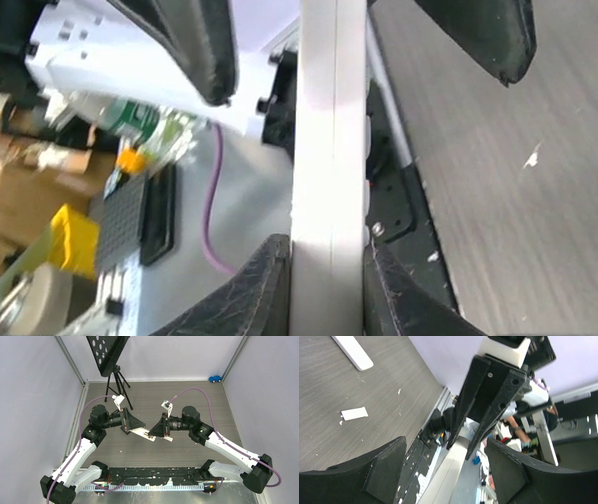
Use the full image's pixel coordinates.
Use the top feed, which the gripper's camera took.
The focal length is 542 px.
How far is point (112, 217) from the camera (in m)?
0.884
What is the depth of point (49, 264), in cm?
223.4
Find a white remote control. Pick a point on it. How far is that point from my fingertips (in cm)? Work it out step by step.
Where the fingertips would meet: pixel (327, 248), depth ≈ 14.9 cm
White remote control: pixel (328, 135), depth ≈ 14.4 cm
Ahead = object depth - fingertip depth = 14.4 - 14.9 = -0.5 cm
Right of the fingertips ≈ 0.0 cm
Down from the fingertips ≈ -3.0 cm
Distance = √(ahead² + right² + down²) = √((-0.5)² + 0.0² + (-3.0)²) = 3.0 cm
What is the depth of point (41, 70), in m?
0.423
